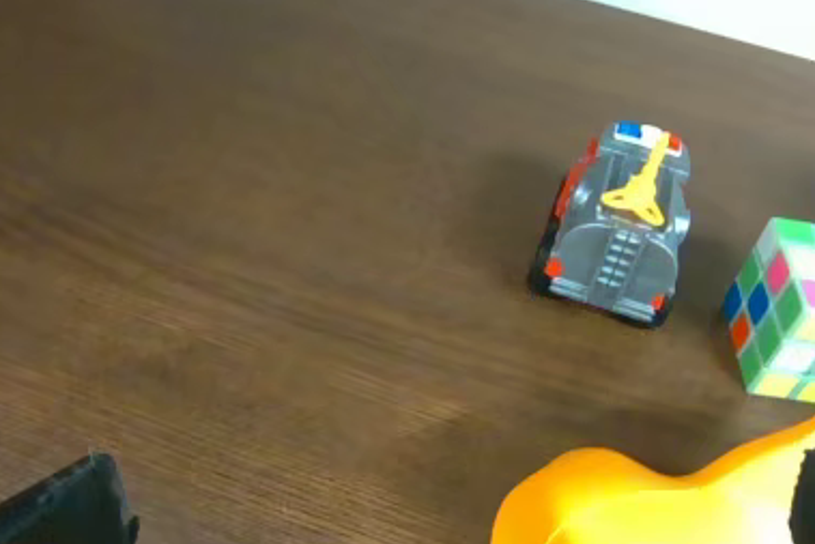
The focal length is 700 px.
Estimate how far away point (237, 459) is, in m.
0.25
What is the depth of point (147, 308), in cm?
29.0
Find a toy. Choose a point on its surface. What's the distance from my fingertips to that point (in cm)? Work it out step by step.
Where the fingertips would meet: at (463, 490), depth ≈ 9.5 cm
Toy: at (622, 220), depth ≈ 27.6 cm
Forward = object depth - fingertip depth = 27.6 - 9.5 = 18.1 cm
Right of the fingertips ≈ 6.1 cm
Down from the fingertips ≈ -4.3 cm
Distance = sqrt(forward^2 + right^2 + down^2) = sqrt(18.1^2 + 6.1^2 + (-4.3)^2) = 19.6 cm
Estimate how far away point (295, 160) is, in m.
0.38
